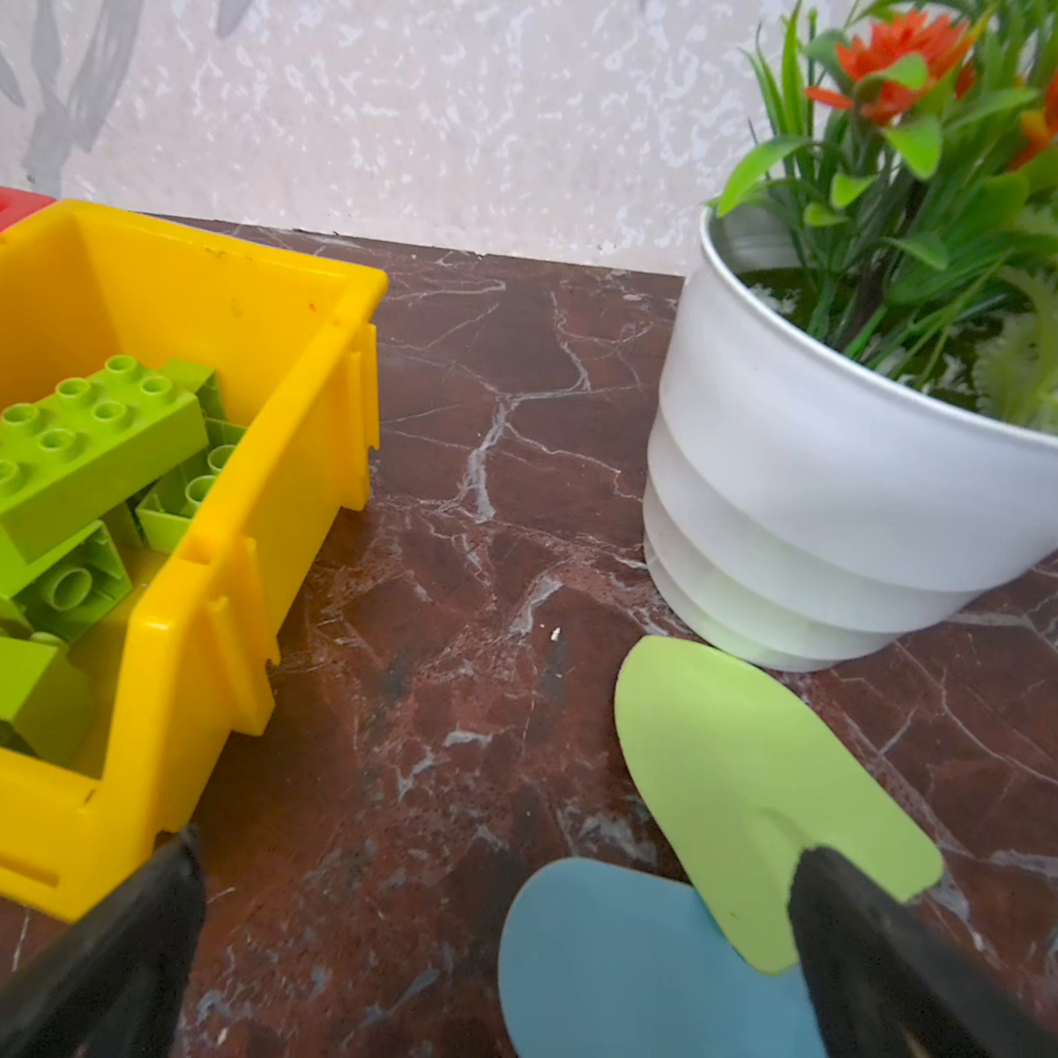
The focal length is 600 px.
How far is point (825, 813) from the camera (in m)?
0.175
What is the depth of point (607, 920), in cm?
14.2
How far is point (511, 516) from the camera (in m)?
0.247
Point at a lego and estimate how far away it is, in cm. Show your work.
Location: (31, 475)
Edges: (39, 401), (111, 506)
Size in pixels = sqrt((111 - 39)^2 + (506 - 401)^2) = 127 px
Actual size: about 3.6 cm
Depth = focal length * actual size / size in pixels = 600 * 3.6 / 127 = 17.0 cm
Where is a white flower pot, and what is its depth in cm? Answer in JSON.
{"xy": [842, 504], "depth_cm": 14.5}
